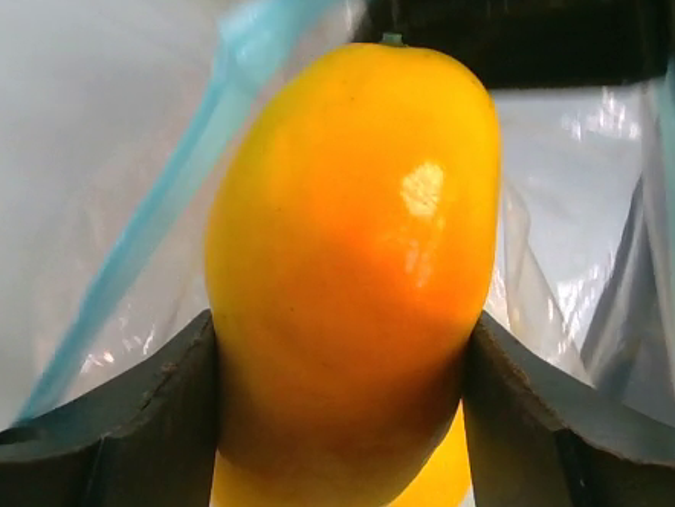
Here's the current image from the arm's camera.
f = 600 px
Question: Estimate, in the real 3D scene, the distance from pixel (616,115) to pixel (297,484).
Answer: It comes to 28.5 centimetres.

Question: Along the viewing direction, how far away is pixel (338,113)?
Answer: Depth: 11.1 centimetres.

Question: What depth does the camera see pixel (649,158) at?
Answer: That's 32.9 centimetres.

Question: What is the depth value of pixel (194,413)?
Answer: Estimated at 10.7 centimetres.

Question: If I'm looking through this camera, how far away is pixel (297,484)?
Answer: Approximately 12.3 centimetres.

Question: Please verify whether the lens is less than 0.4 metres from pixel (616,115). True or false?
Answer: True

